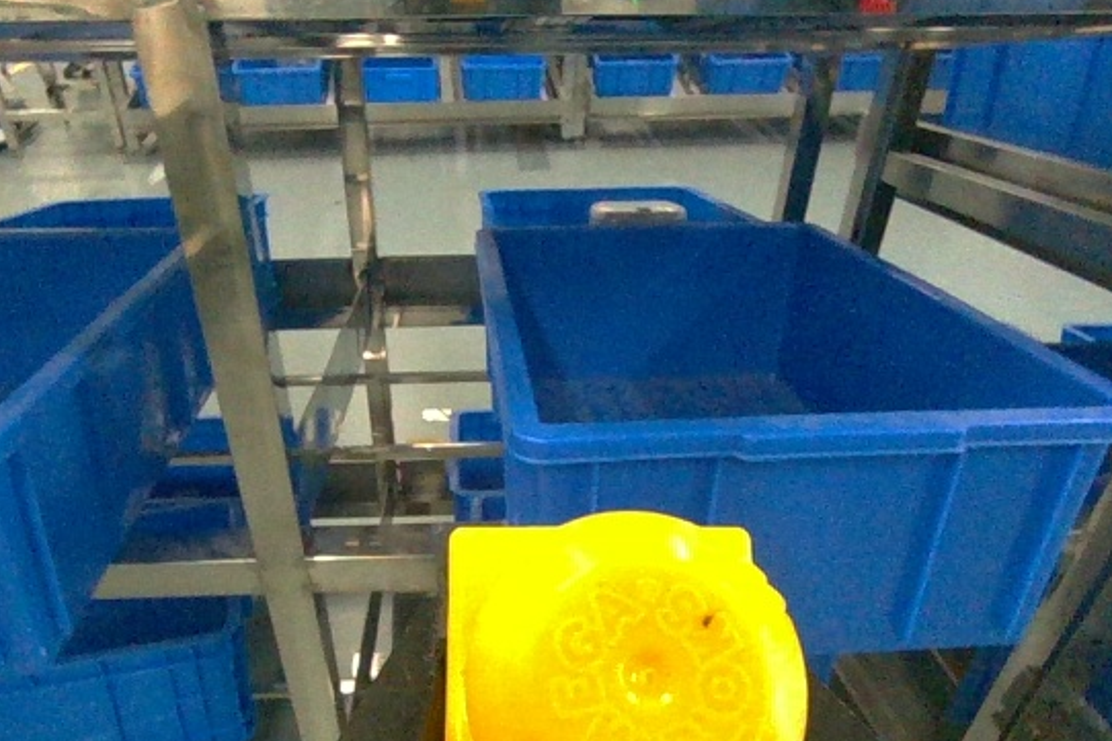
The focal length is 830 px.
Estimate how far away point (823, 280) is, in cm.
82.0
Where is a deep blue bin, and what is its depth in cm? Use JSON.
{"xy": [144, 688], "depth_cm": 90.9}
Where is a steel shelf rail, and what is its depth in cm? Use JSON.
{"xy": [167, 1], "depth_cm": 41.0}
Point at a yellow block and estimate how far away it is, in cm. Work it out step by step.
Pixel: (628, 682)
Endpoints: (448, 716), (805, 716)
Size in pixels = 805 - 448 = 357 px
True size: about 3.0 cm
Distance = focal length * true size / size in pixels = 830 * 3.0 / 357 = 7.0 cm
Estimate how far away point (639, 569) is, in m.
0.069
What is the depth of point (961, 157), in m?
1.104
